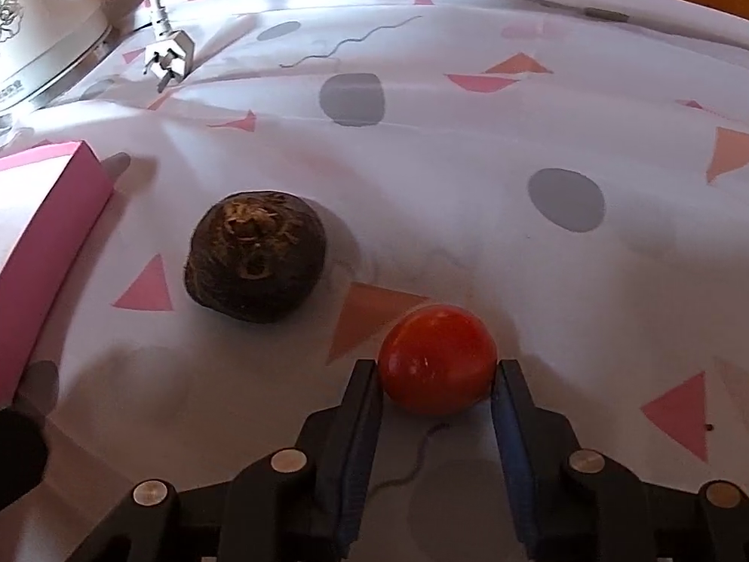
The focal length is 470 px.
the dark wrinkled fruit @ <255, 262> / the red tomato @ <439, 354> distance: 6.1 cm.
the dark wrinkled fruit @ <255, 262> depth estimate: 12.9 cm.
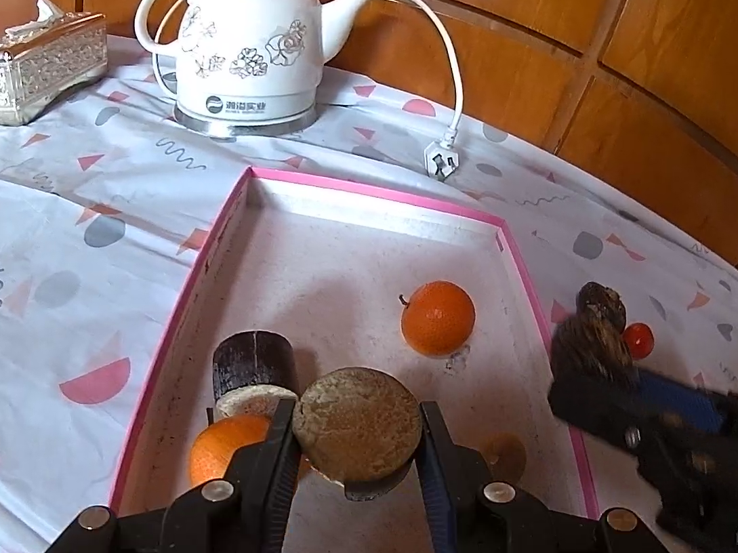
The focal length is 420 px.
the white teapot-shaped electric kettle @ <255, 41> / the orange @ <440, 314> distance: 27.4 cm.
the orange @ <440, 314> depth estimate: 19.4 cm.
